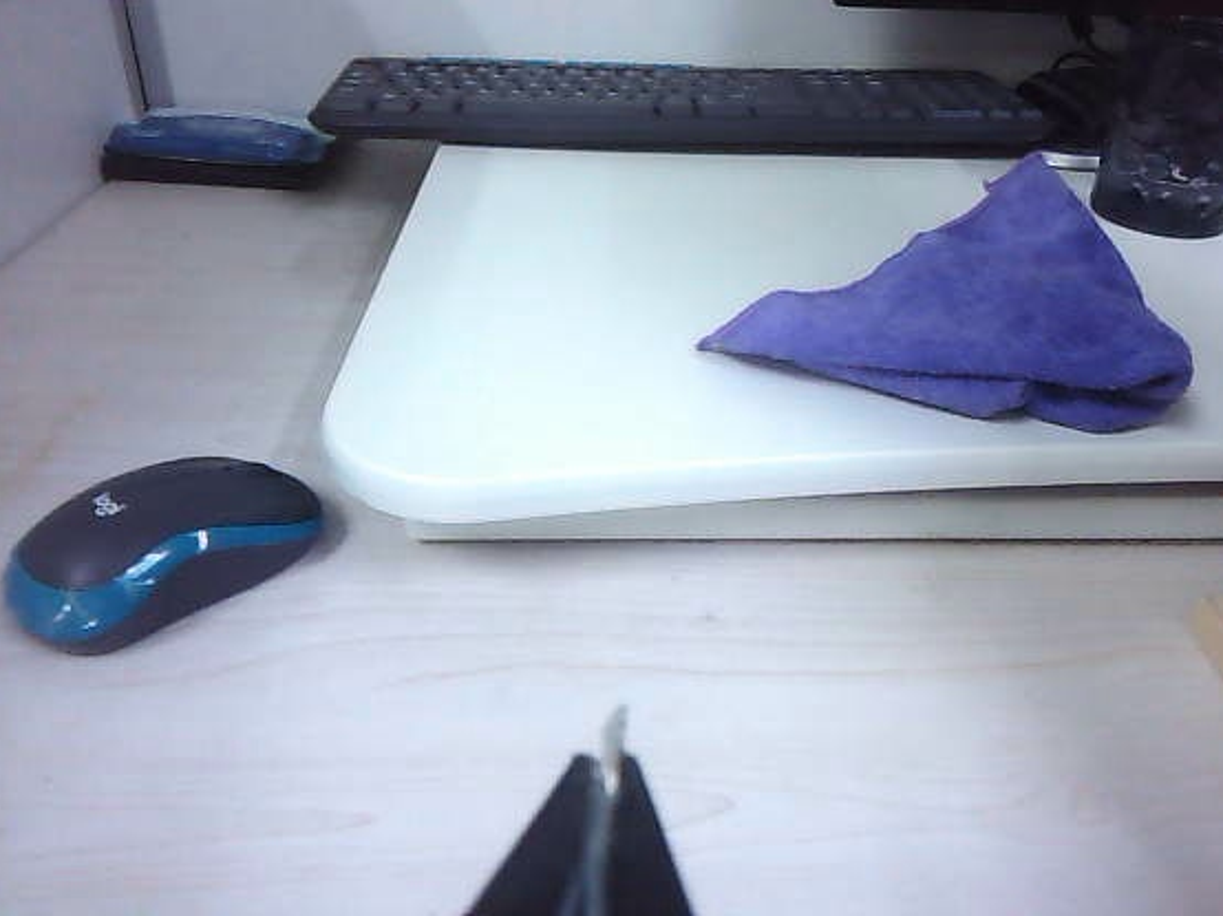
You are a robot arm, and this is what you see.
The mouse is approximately 5.0 centimeters in width.
